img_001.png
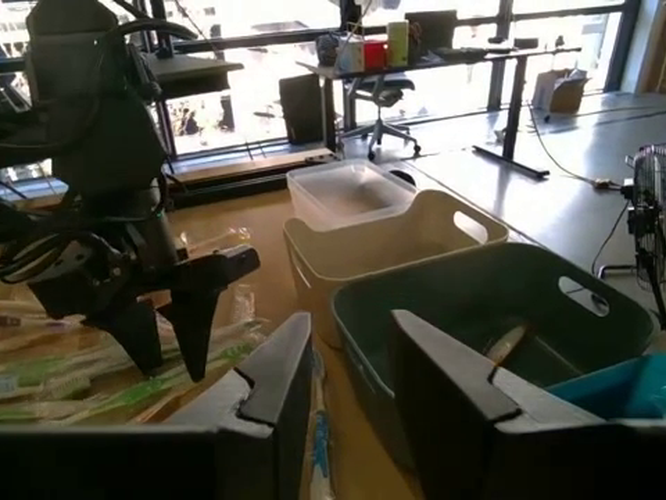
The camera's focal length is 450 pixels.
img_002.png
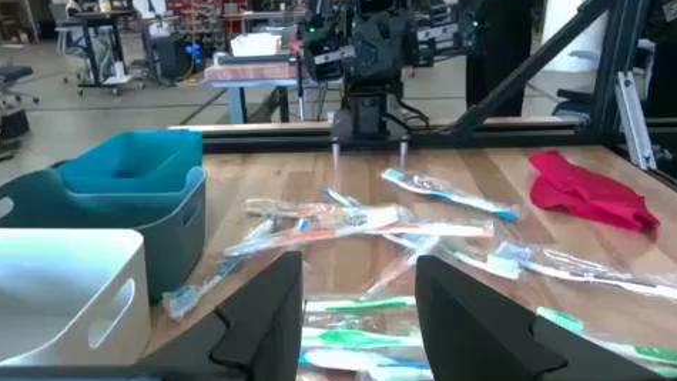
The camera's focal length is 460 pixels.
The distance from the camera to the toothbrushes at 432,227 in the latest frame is 19.8 inches.
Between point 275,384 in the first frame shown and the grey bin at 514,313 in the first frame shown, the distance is 15.7 inches.
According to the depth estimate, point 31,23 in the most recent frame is 189.2 inches from the camera.
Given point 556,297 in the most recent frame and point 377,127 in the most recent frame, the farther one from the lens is point 377,127 in the most recent frame.
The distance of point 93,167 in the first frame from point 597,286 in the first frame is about 14.5 inches.
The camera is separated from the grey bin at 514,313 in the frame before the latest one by 16.7 inches.
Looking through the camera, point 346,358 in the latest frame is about 12.1 inches away.
